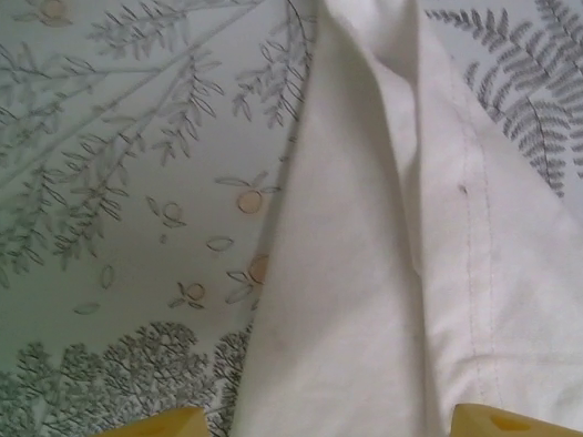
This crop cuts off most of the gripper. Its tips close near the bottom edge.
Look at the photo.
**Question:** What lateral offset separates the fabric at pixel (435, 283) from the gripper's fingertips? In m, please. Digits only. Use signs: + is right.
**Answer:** 0.038

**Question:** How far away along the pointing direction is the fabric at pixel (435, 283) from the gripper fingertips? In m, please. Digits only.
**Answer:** 0.066

